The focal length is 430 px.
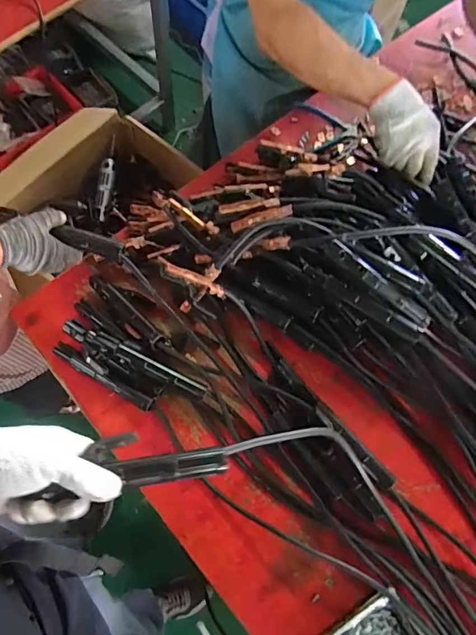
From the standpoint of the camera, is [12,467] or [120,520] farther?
[120,520]

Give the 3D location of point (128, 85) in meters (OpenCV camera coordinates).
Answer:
(-0.503, -0.982, 2.066)

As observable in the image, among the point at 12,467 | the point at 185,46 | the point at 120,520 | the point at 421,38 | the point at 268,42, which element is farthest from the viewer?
the point at 185,46

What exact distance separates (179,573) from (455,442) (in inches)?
38.49

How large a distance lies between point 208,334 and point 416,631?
1.742 feet

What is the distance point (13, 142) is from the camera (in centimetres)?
177.0

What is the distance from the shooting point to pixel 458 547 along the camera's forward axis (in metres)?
0.615

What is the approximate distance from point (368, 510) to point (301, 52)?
2.452ft

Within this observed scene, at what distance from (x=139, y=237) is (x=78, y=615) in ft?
1.969

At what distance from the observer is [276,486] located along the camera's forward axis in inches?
24.76

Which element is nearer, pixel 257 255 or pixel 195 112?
pixel 257 255

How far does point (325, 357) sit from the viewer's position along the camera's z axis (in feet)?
2.386

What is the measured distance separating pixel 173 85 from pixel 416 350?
2.020 metres

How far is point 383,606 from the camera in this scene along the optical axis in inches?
21.36

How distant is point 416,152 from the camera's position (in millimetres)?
803

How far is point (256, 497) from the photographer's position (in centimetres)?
62.4

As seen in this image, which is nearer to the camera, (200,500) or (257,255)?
(200,500)

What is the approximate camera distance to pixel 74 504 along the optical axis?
36.2cm

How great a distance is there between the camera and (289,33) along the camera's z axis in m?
0.824

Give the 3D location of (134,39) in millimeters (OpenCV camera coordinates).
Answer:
(-491, -1210, 2163)

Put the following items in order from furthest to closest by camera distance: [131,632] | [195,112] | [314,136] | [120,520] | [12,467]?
[195,112] > [120,520] > [314,136] > [131,632] > [12,467]

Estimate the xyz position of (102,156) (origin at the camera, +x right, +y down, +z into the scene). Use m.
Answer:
(-0.351, -0.388, 1.144)

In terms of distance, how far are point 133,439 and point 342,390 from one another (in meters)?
0.406
